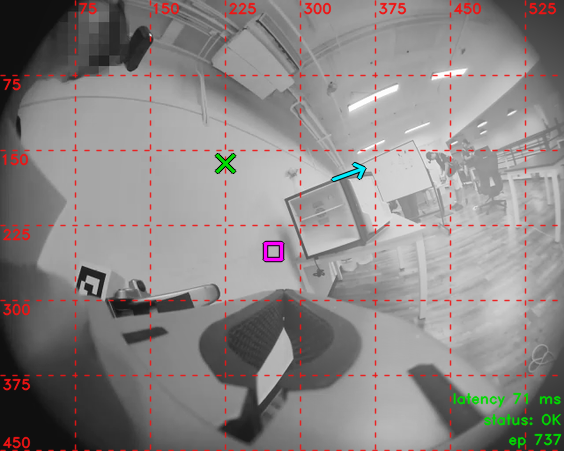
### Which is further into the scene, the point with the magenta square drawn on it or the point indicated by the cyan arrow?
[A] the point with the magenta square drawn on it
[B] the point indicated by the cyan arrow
B

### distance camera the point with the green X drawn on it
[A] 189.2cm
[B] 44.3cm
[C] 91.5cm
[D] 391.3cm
C

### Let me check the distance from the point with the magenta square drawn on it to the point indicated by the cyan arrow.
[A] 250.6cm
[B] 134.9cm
A

